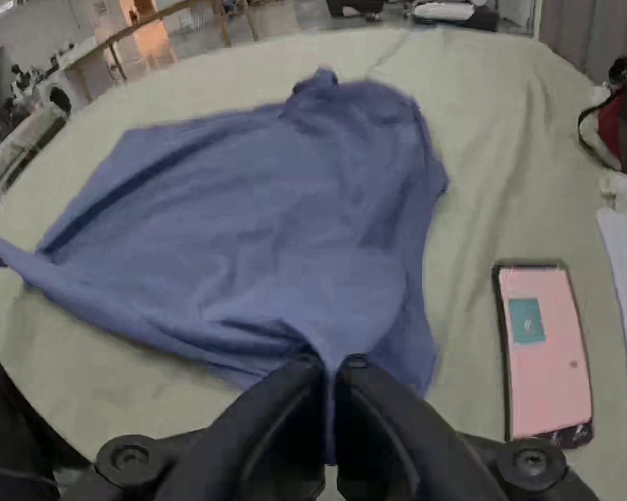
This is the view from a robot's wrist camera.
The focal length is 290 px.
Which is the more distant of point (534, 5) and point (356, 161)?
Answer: point (534, 5)
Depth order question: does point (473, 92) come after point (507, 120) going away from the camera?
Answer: Yes
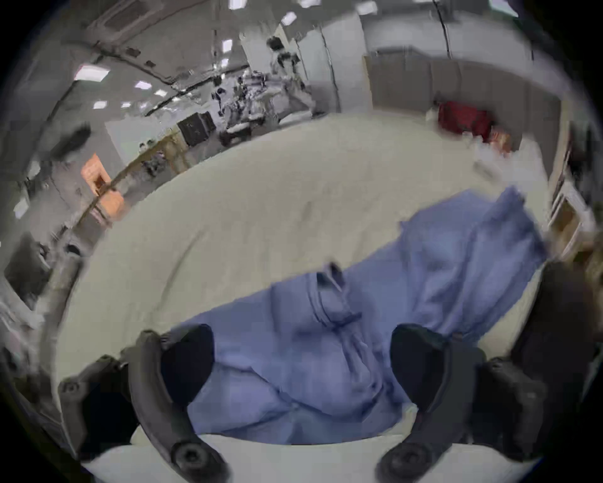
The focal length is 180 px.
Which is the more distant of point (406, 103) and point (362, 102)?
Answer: point (362, 102)
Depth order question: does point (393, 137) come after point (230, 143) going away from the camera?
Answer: No
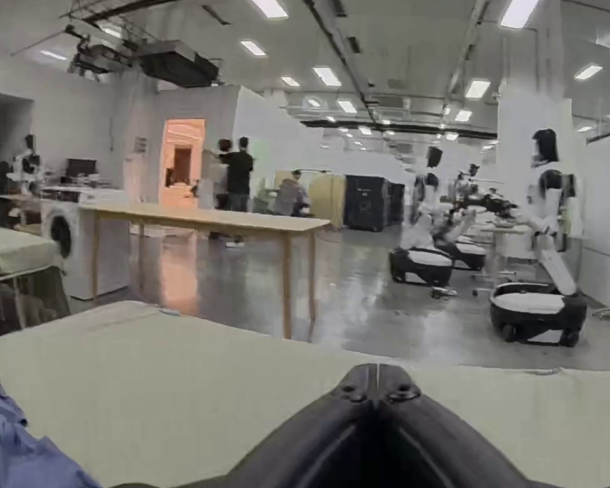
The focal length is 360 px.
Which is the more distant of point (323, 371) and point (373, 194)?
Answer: point (373, 194)
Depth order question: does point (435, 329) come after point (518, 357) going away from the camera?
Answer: Yes
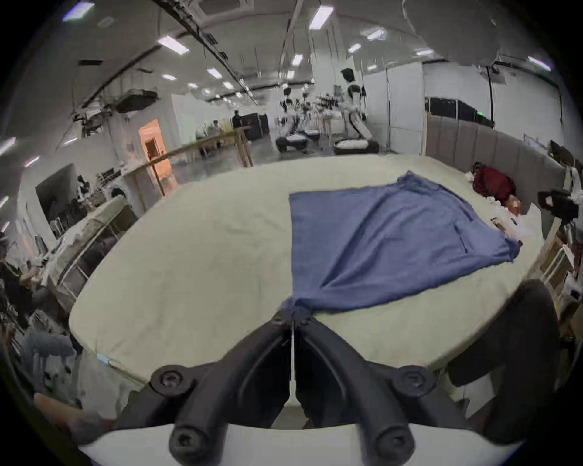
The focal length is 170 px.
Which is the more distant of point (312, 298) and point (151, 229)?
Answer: point (151, 229)
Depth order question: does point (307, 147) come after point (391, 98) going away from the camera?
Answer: Yes
